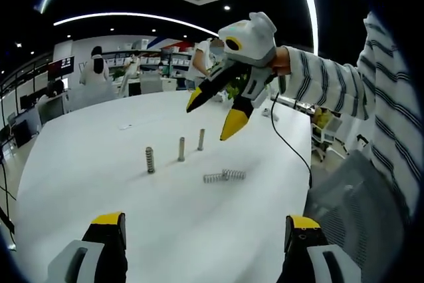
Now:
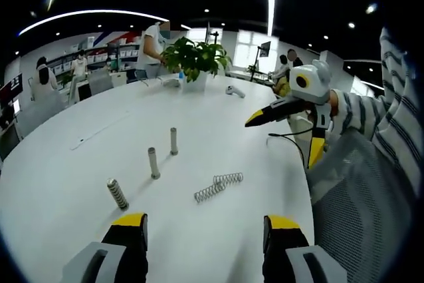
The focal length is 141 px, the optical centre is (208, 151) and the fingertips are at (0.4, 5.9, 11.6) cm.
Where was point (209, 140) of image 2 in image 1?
[231, 146]
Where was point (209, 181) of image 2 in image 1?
[219, 172]
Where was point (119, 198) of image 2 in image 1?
[150, 163]
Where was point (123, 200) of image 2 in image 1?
[153, 166]
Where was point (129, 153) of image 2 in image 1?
[165, 141]
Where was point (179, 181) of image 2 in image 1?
[196, 167]
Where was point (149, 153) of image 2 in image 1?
[180, 140]
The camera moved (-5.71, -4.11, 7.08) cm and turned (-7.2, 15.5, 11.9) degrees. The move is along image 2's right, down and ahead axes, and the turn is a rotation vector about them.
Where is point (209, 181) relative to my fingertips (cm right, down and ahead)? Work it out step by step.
Same point in image 1: (219, 172)
Lens distortion: small
Without the rotation = (219, 172) rotated by (7.2, -15.5, -11.9) degrees = (183, 156)
Disparity in x = 183 - 209 = -26 px
Pixels from centre = 183 - 208 = -25 px
Depth = (focal length * move right - pixels from centre * move ahead) / disparity = (141 * (-5.71) - (-25) * 7.08) / (-26) = (-805.11 - (-177)) / (-26) = -628.11 / (-26) = 24.2 cm
Right of the camera = (x - centre x) * depth / focal length = (209 - 208) * 24.2 / 141 = 0.2 cm
Down from the camera = (y - centre y) * depth / focal length = (181 - 151) * 24.2 / 141 = 5.1 cm
Offset = (right, down, depth) - fingertips = (0.2, 5.1, 24.2) - (0.4, 5.9, 11.6) = (-0.2, -0.8, 12.6) cm
Is that point where the fingertips would close? no
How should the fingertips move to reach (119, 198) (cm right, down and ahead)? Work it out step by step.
Same point in image 1: (150, 163)
Lens distortion: too large to triangulate
Depth ~ 15.6 cm
Right of the camera ~ -12.1 cm
Down from the camera ~ 6.4 cm
Offset = (right, down, depth) - fingertips = (-12.1, 6.4, 15.6) - (0.4, 5.9, 11.6) = (-12.5, 0.5, 4.0) cm
Is that point where the fingertips would close? no
